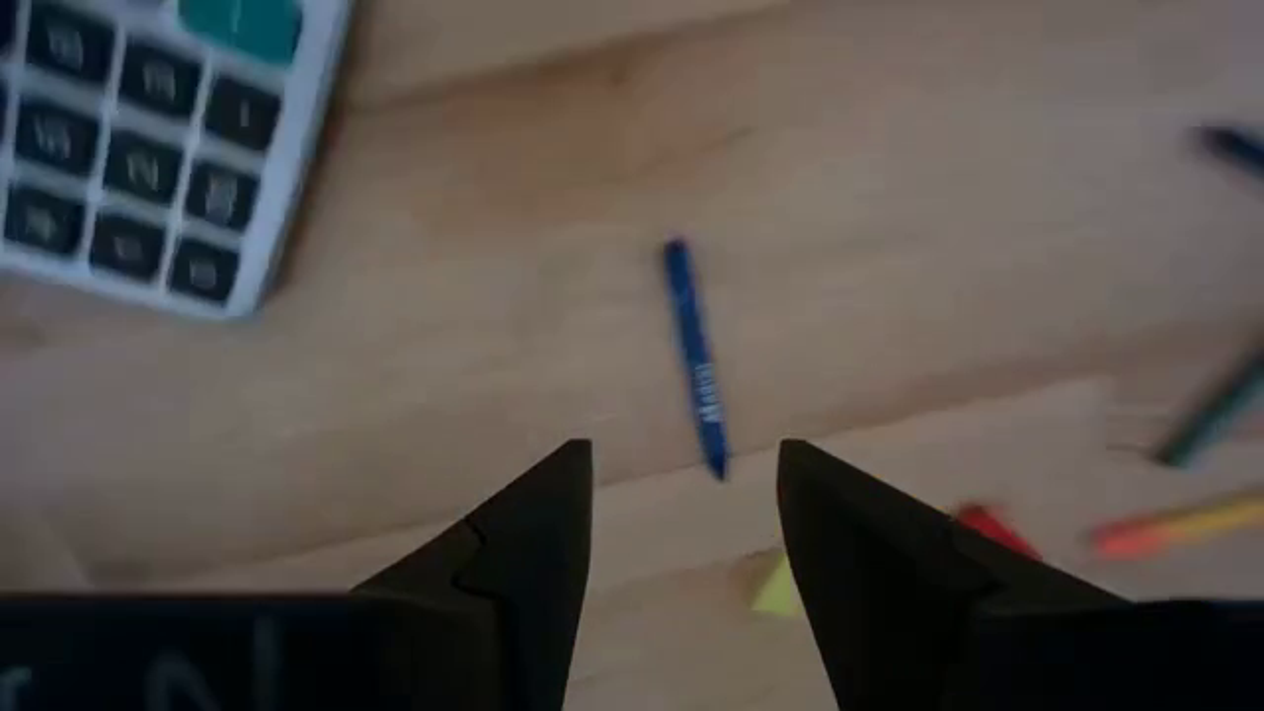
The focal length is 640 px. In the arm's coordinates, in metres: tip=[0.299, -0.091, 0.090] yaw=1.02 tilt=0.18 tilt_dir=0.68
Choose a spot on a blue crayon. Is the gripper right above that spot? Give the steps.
Blue crayon: pixel (694, 356)
Where the gripper would land: (612, 293)
Offset right in the picture ≈ 0.027 m
Offset up in the picture ≈ -0.022 m
Picture right, in the arm's axes = (cos(yaw), sin(yaw)) = (cos(1.02), sin(1.02)) = (0.523, 0.852)
Picture up, in the arm's axes = (-sin(yaw), cos(yaw)) = (-0.852, 0.523)
Move = offset right × picture right + offset up × picture up = 0.027 × (0.523, 0.852) + (-0.022) × (-0.852, 0.523) = (0.033, 0.011) m
New position = tip + move = (0.299, -0.091) + (0.033, 0.011) = (0.332, -0.080) m
Distance to move = √(0.033² + 0.011²) = 0.035 m
Lined up (within 0.02 m)? 0.035 ≥ 0.02, so no
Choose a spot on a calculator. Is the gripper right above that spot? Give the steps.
Calculator: pixel (153, 137)
Where the gripper would land: (612, 293)
Offset right in the picture ≈ -0.113 m
Offset up in the picture ≈ 0.050 m
Picture right, in the arm's axes = (cos(yaw), sin(yaw)) = (cos(1.02), sin(1.02)) = (0.523, 0.852)
Picture up, in the arm's axes = (-sin(yaw), cos(yaw)) = (-0.852, 0.523)
Move = offset right × picture right + offset up × picture up = -0.113 × (0.523, 0.852) + 0.050 × (-0.852, 0.523) = (-0.102, -0.070) m
New position = tip + move = (0.299, -0.091) + (-0.102, -0.070) = (0.197, -0.161) m
Distance to move = √((-0.102)² + (-0.070)²) = 0.124 m
Lined up (within 0.02 m)? 0.124 ≥ 0.02, so no
